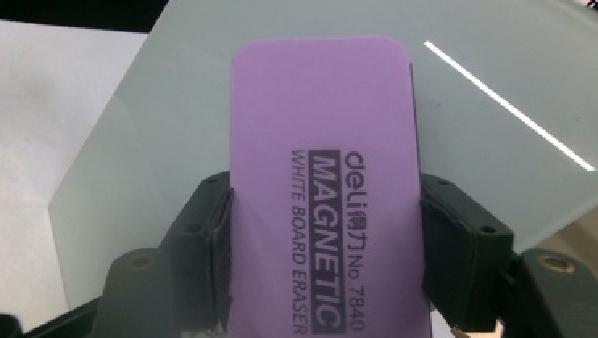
Which is farther from the spot the photo was taken from, the surface at <386, 261> or the surface at <506, 200>? Answer: surface at <506, 200>
what's the real distance the surface at <81, 227> to the surface at <324, 171>
Report lengths in centimetres. Just the number. Answer: 22
What's the z-distance of the surface at <299, 21> from the camera (centimetres)? Just the number. Answer: 16
Depth comparison between the surface at <81, 227> and the surface at <402, 153>: which is farther? Answer: surface at <81, 227>
Please report the distance between the lens and the surface at <62, 78>. Report lengths in centimetres. Just the number. Answer: 39
How far back from the lens is the surface at <324, 171> (centimetres)? Just the number. Answer: 9
distance from the surface at <506, 200> to the surface at <62, 78> (centimetres)? Just the number. Answer: 45
